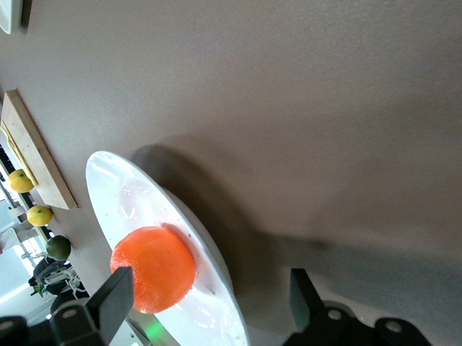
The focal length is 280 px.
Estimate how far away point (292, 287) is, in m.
0.142
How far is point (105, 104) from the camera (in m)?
0.261
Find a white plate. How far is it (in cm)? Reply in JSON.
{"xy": [128, 201], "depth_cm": 28.6}
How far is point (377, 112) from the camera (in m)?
0.101
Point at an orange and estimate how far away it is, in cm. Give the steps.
Pixel: (161, 261)
Endpoints: (131, 232), (177, 302)
Span in the image = sqrt((177 - 131)^2 + (302 - 232)^2) = 84 px
Real span ≈ 7.2 cm
Depth = focal length * real span / span in the image = 280 * 7.2 / 84 = 24.0 cm
